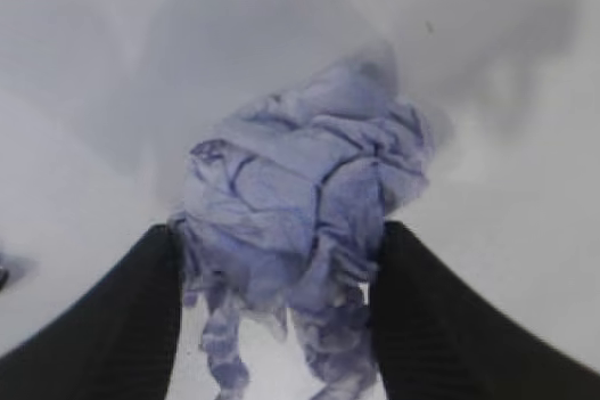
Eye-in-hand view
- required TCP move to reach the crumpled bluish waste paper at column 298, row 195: 0.5 cm to the right; 1.6 cm up; 0.9 cm back.
